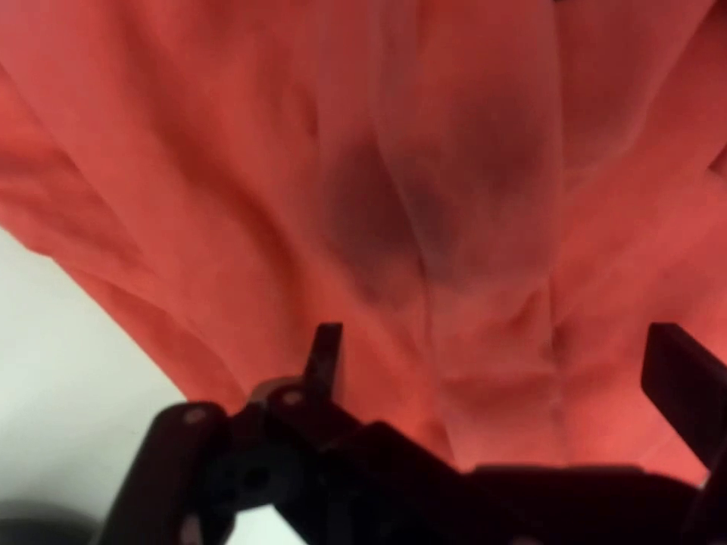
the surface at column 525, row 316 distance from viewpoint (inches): 6.3
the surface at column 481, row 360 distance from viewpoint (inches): 6.6
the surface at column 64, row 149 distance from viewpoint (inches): 6.8
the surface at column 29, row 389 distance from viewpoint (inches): 9.0
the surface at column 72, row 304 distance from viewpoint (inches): 8.4
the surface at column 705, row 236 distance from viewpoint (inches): 6.5
